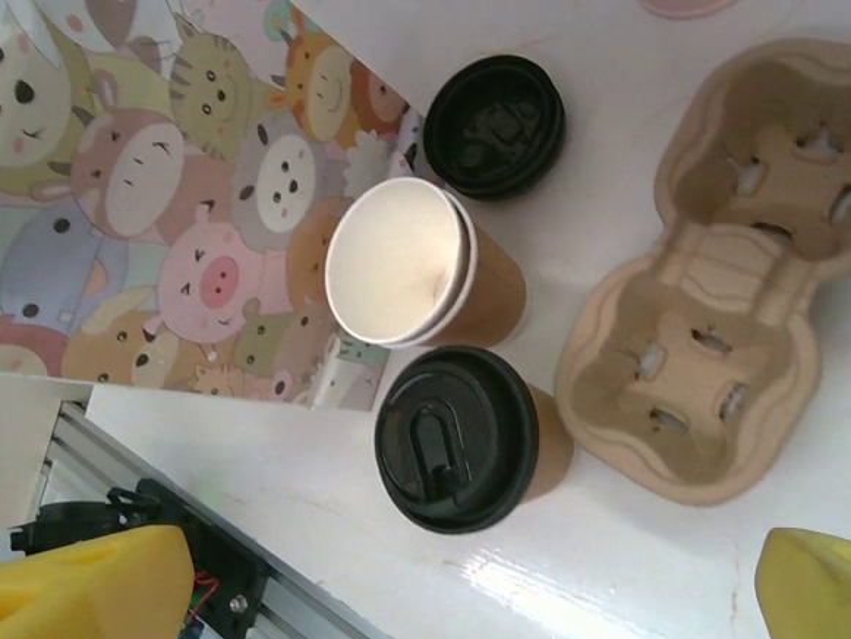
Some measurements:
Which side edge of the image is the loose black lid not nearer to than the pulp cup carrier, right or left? Right
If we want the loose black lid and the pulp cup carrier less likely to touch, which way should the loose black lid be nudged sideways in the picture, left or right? Left
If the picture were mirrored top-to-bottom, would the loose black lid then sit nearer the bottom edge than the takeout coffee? Yes
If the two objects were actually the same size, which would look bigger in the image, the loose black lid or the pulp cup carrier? The pulp cup carrier
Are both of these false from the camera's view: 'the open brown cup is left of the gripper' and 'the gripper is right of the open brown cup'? No
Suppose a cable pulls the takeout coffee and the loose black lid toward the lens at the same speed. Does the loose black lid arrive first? No
